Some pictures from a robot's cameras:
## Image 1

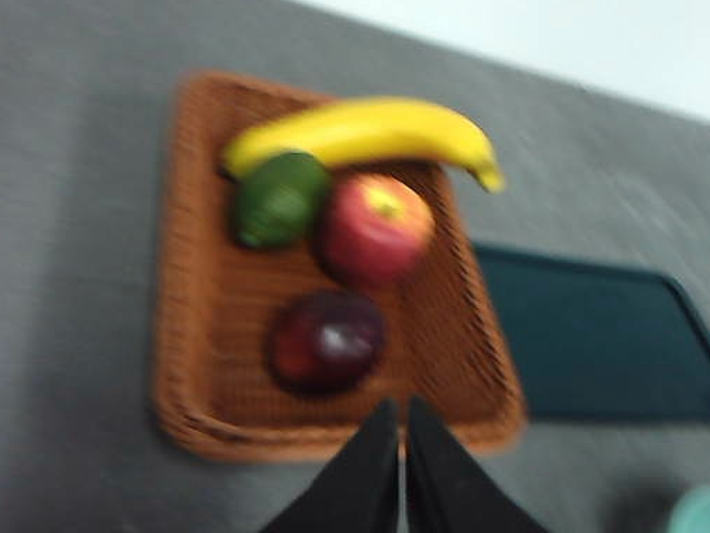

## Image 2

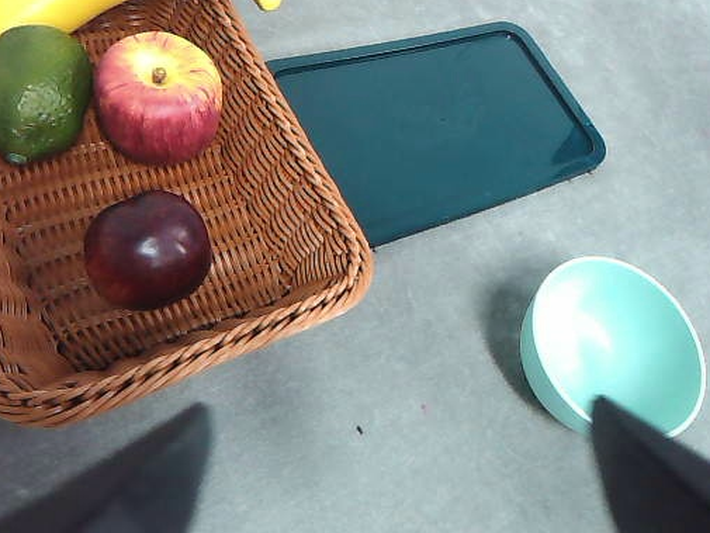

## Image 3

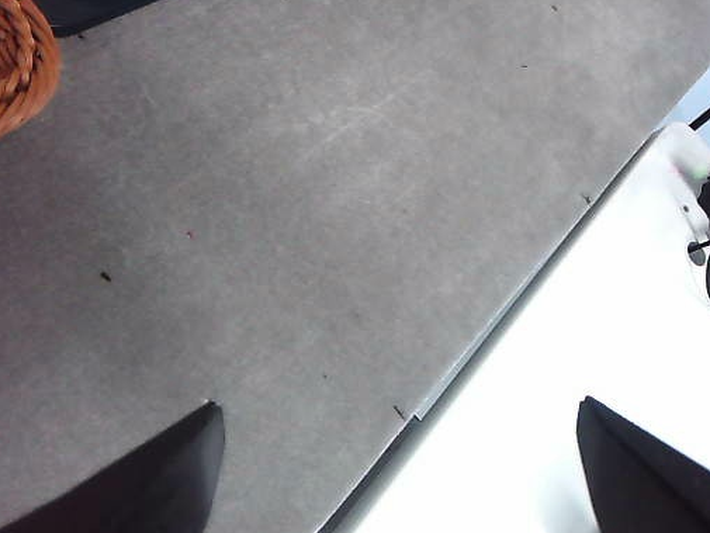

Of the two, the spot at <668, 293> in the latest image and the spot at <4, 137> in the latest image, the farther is the spot at <668, 293> in the latest image.
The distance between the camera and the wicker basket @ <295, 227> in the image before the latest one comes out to 385 millimeters.
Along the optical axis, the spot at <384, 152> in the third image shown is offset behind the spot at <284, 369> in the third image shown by 63 millimeters.
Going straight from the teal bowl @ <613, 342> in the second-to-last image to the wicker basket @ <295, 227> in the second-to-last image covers 241 millimeters.
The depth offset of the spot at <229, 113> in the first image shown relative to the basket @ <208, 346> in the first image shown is 107 millimeters.
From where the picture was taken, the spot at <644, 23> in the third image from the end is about 783 millimeters away.
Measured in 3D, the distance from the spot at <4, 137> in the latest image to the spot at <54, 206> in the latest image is 37 millimeters.
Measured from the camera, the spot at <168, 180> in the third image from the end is 461 millimeters away.
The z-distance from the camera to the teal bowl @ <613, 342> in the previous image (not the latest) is 446 millimeters.
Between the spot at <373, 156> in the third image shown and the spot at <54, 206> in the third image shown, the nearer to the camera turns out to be the spot at <54, 206> in the third image shown.
